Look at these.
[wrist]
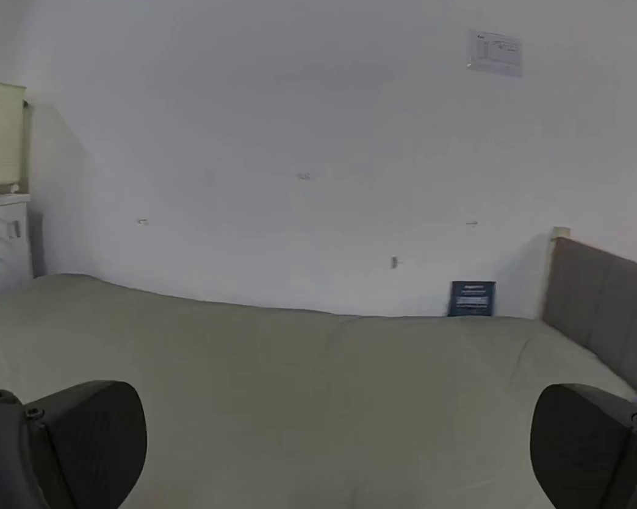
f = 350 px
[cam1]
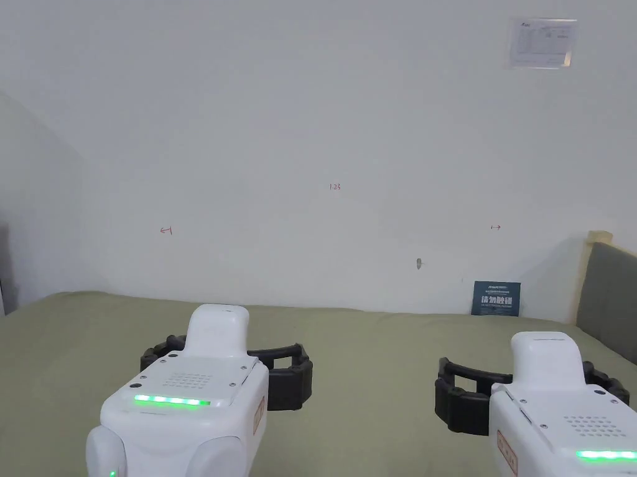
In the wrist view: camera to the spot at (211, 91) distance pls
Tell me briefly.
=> Looks like 1100 mm.
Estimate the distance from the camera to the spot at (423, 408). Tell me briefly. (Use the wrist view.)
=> Somewhere near 696 mm.
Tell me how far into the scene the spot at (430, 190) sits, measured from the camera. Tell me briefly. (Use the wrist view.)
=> It's roughly 1167 mm from the lens.
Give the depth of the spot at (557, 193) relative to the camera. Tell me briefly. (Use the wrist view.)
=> Approximately 1159 mm.
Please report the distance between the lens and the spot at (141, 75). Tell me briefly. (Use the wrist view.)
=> Close to 1083 mm.
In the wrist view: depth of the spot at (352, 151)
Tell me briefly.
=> 1143 mm from the camera.
